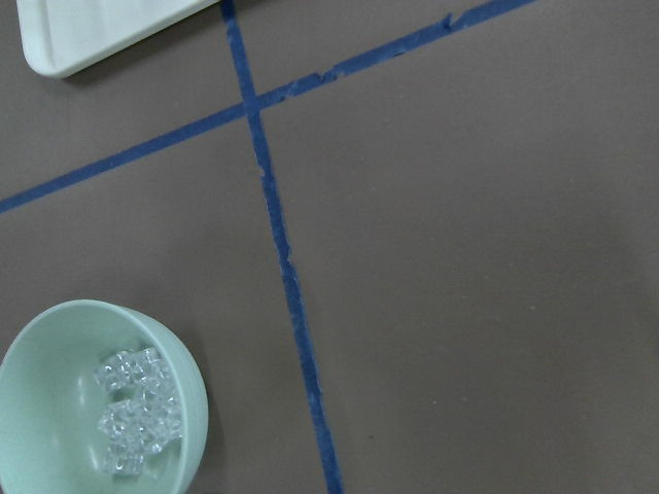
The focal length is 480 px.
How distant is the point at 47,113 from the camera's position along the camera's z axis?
36.6cm

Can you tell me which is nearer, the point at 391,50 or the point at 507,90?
the point at 507,90

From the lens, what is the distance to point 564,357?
239 millimetres

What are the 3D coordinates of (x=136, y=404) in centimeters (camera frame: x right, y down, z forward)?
(-12.4, 10.2, 30.3)

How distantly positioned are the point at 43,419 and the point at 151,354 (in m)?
0.077

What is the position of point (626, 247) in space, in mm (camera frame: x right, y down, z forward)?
(146, 1, 235)

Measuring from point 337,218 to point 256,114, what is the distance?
0.089 m

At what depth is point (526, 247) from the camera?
250 millimetres

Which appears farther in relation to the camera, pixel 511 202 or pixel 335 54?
pixel 335 54

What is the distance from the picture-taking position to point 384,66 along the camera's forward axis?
0.283 meters

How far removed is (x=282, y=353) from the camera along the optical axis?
28.7cm

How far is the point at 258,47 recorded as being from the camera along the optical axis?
1.022 feet

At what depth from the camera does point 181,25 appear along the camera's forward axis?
1.093ft

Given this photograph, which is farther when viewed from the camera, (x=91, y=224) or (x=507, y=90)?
(x=91, y=224)

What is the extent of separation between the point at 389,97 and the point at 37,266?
0.932 feet

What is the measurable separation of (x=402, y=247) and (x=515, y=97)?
102 mm

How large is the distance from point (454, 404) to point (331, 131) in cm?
17.2

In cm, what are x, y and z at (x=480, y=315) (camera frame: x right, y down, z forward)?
(8.0, 3.7, 25.4)

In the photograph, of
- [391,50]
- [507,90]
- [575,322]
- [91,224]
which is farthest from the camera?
[91,224]

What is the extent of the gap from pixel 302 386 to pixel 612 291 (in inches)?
6.84

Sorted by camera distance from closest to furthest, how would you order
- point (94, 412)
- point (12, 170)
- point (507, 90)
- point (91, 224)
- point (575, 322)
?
1. point (575, 322)
2. point (507, 90)
3. point (94, 412)
4. point (91, 224)
5. point (12, 170)

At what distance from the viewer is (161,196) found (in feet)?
1.068

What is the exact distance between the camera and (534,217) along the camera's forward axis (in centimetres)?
25.0
